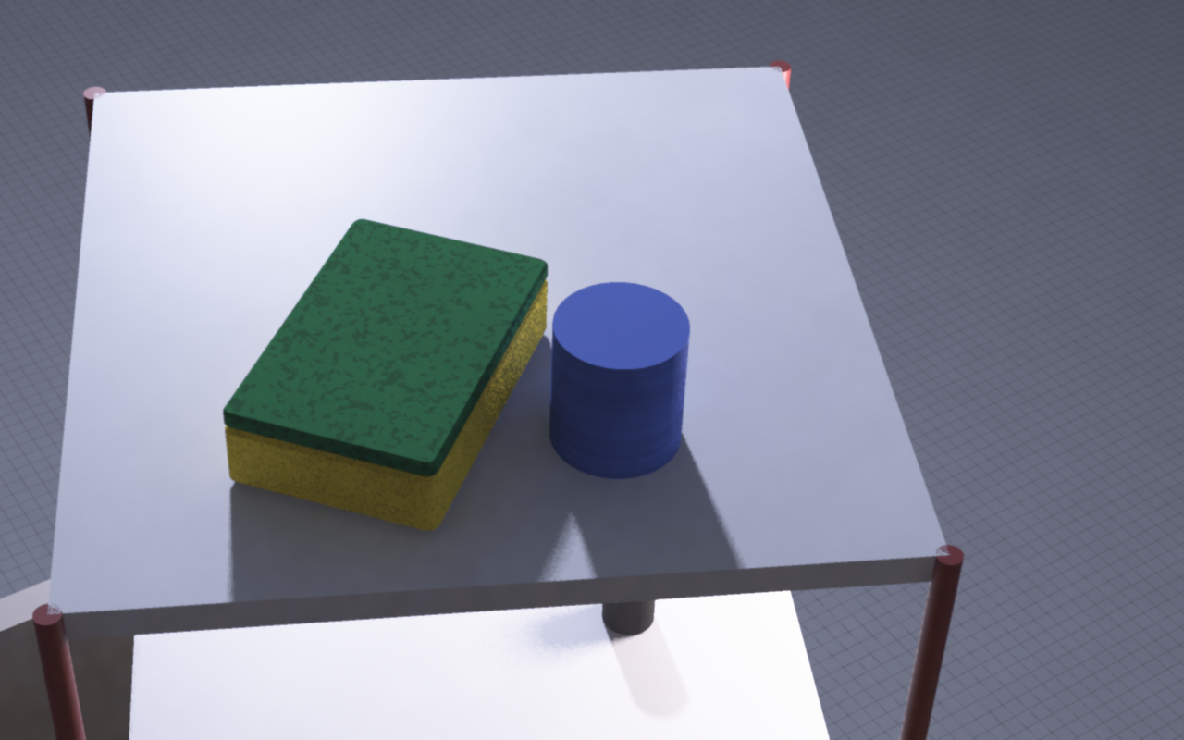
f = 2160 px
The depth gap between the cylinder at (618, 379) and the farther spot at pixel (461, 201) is 5.2 inches.
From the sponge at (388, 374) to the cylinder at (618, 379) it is 2.8 inches.
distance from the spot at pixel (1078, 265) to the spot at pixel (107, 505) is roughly 88.5 inches
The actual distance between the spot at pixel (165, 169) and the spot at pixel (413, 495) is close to 8.2 inches.
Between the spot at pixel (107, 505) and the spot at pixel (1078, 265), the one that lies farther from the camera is the spot at pixel (1078, 265).
